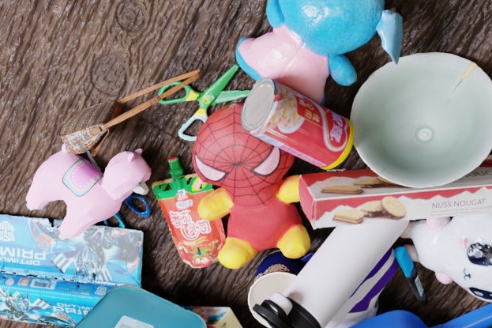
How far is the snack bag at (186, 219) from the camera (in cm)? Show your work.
Edges: (169, 157), (212, 263)
True span across the view ≈ 15.4 cm
Span in pixels = √((212 - 169)² + (263 - 157)²) = 114 px
Focal length ≈ 720 px
Distance = focal length × true span / span in pixels = 720 × 15.4 / 114 = 97.3 cm
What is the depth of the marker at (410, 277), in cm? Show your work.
Edges: (397, 246), (424, 302)
True span across the view ≈ 8.2 cm
Span in pixels = √((424 - 397)² + (302 - 246)²) = 62 px
Distance = focal length × true span / span in pixels = 720 × 8.2 / 62 = 95.2 cm
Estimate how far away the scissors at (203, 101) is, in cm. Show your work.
Edges: (178, 130), (249, 92)
True span across the view ≈ 10.3 cm
Span in pixels = √((249 - 178)² + (130 - 92)²) = 81 px
Distance = focal length × true span / span in pixels = 720 × 10.3 / 81 = 91.6 cm
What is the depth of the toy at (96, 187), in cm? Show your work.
Edges: (27, 191), (147, 191)
True span across the view ≈ 15.8 cm
Span in pixels = 147 - 27 = 120 px
Distance = focal length × true span / span in pixels = 720 × 15.8 / 120 = 94.8 cm
